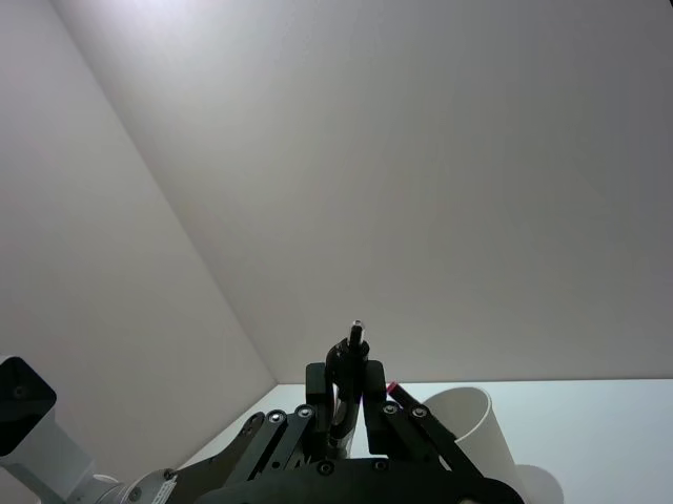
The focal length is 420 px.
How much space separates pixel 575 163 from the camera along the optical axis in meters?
0.40

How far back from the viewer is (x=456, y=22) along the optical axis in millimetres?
413

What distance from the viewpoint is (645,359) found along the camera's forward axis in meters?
0.44

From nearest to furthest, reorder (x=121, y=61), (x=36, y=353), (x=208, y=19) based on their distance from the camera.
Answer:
1. (x=208, y=19)
2. (x=36, y=353)
3. (x=121, y=61)

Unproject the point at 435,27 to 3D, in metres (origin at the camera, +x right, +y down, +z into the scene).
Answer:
(0.105, -0.234, 0.428)

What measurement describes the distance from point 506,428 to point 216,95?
25.99 inches

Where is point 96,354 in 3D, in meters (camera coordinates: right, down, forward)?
(-0.470, 0.201, 0.810)

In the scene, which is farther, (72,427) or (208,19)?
(72,427)

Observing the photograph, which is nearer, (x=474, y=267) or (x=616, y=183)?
(x=616, y=183)

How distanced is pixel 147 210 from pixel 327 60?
607mm

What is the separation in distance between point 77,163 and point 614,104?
94.5cm

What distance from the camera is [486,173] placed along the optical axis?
464 millimetres

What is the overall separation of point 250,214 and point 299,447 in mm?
681

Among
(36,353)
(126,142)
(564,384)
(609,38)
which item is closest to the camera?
(609,38)

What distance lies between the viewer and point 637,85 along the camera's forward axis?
0.34 metres

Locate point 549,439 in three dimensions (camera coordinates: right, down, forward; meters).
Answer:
(0.230, 0.201, 0.441)

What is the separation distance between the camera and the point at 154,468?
832 millimetres

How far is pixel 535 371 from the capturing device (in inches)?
21.17

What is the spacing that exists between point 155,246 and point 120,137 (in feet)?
0.87

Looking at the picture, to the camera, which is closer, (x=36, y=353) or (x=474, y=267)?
(x=474, y=267)

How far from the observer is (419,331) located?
2.103 feet

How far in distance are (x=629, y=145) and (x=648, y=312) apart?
0.17m

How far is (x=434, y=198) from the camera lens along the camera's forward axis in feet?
1.71
